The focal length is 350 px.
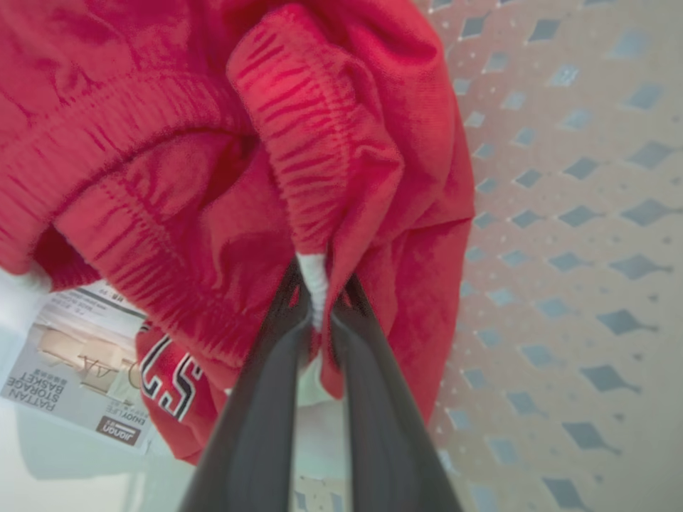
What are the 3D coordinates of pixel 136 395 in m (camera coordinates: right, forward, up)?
(-0.084, 0.136, -0.058)

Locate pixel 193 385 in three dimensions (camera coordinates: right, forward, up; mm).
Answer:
(-52, 119, -46)

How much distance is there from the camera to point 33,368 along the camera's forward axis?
12.3 centimetres

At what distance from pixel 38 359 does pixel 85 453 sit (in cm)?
4.3

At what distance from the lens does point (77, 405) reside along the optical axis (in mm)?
129

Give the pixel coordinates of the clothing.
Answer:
(139, 142)

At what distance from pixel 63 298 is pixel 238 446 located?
0.117 metres

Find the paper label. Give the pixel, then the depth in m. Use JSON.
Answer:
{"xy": [69, 363], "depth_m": 0.127}

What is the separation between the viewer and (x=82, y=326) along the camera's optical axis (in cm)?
12.8

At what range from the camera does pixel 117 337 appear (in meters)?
0.132

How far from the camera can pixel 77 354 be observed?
12.8 centimetres

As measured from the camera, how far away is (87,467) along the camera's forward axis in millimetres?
132

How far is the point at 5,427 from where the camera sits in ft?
0.397

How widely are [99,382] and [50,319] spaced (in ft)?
0.103

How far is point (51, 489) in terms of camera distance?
0.128 m

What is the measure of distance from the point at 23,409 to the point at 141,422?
1.78 inches
